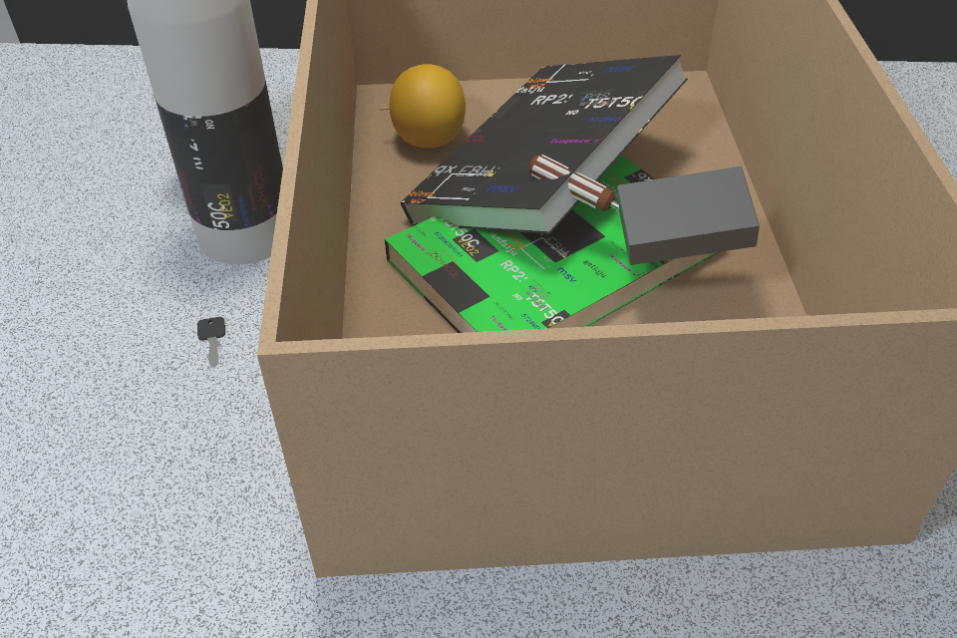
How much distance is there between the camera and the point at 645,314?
2.626ft

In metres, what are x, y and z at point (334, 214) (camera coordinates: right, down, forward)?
(-0.116, -0.084, 0.775)

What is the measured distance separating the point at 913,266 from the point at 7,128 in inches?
34.60

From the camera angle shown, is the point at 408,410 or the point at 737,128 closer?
the point at 408,410

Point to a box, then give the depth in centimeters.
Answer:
(687, 215), 74.2 centimeters

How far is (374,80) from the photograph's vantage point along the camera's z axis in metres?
1.046

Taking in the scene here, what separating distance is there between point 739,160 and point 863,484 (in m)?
0.434

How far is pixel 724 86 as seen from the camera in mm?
996

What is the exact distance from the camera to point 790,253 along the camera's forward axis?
2.718 feet

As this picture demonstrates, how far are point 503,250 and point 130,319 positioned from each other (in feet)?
1.048

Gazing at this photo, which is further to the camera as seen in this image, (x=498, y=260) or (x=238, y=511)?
(x=498, y=260)

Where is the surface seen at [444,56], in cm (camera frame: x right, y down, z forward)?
(-3.7, -28.1, 103.0)

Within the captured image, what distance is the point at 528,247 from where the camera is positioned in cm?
82.3

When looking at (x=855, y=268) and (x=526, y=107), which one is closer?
(x=855, y=268)

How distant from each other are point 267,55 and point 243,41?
392 mm

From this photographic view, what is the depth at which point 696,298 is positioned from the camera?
2.666ft

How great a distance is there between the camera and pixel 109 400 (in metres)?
0.747

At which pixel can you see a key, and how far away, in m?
(211, 336), 0.790 m

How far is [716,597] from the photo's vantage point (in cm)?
62.5
